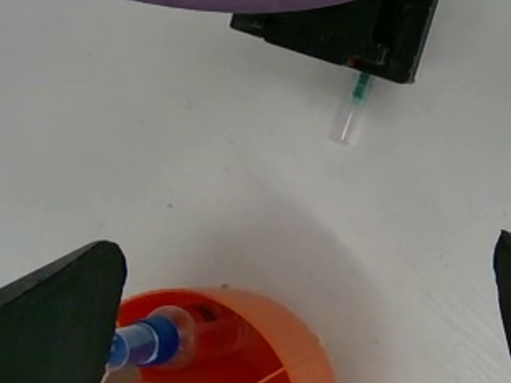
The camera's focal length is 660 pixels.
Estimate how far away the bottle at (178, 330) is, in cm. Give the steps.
Real span ≈ 2.8 cm
Edges: (177, 307), (180, 366)
Span in pixels = √((180 - 177)² + (366 - 307)²) = 59 px
Distance = focal length × real span / span in pixels = 660 × 2.8 / 59 = 31.3 cm
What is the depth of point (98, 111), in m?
0.484
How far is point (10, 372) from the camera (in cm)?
9.8
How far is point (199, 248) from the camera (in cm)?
44.6
